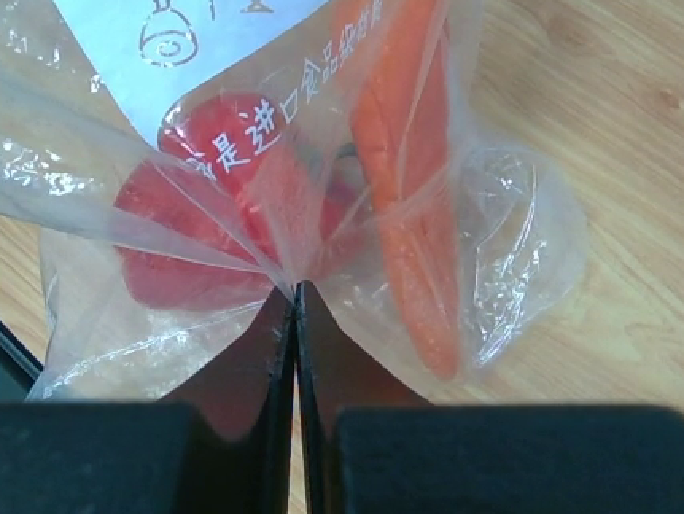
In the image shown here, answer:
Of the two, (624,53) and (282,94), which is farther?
(624,53)

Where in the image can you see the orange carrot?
(411, 158)

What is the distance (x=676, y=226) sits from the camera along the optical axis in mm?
250

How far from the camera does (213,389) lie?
8.4 cm

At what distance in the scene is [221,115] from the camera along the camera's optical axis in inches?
4.93

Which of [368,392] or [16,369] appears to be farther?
[16,369]

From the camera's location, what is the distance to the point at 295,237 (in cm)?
14.4

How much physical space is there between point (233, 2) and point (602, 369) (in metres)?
0.202

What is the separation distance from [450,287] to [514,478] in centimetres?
20.7

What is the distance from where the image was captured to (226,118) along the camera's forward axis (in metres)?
0.126

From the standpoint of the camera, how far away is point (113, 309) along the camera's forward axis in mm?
274

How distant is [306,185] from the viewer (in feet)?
0.469

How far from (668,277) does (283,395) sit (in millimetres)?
213

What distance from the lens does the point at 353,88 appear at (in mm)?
141

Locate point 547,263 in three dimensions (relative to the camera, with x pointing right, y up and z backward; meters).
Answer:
(0.082, -0.002, -0.254)

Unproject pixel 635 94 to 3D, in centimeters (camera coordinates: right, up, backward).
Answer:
(12.1, 6.7, -25.8)

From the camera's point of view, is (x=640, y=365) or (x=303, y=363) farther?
(x=640, y=365)

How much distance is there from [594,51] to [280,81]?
0.188 meters
